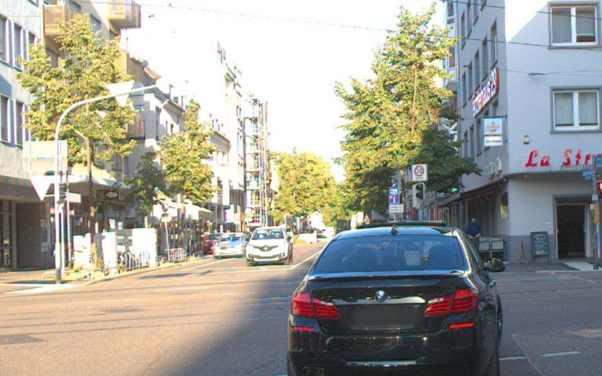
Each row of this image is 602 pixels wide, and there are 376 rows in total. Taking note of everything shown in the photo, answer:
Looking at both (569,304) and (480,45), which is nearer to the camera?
(569,304)

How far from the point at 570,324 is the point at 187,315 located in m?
6.59

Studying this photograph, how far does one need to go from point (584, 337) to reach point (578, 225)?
35.1 meters

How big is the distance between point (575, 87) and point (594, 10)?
2950 mm

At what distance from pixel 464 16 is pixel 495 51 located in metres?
11.9

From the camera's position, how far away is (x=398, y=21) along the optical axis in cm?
4199

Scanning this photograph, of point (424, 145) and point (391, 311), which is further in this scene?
point (424, 145)

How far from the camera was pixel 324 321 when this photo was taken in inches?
316

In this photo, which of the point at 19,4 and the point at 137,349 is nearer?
the point at 137,349

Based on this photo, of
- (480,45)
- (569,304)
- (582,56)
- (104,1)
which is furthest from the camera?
(104,1)

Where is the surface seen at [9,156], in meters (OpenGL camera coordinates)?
(-11.60, 1.19, -42.18)

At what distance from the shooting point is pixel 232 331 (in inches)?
569

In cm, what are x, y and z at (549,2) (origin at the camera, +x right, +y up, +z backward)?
(946, 679, -3863)

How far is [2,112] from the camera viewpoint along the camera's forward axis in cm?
4149

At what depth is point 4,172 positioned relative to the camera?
41563mm

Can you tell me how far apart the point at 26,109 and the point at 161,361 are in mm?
34765

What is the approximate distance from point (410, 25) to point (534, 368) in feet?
108

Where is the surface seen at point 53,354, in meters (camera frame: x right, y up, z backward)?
(-2.90, -1.88, -12.32)

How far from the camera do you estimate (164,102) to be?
74.3m

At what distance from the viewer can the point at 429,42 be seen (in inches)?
1688

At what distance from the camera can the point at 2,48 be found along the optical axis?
139 ft

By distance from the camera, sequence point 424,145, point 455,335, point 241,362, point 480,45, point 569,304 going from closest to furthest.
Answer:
point 455,335
point 241,362
point 569,304
point 424,145
point 480,45

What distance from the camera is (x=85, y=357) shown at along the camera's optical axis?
39.6 ft
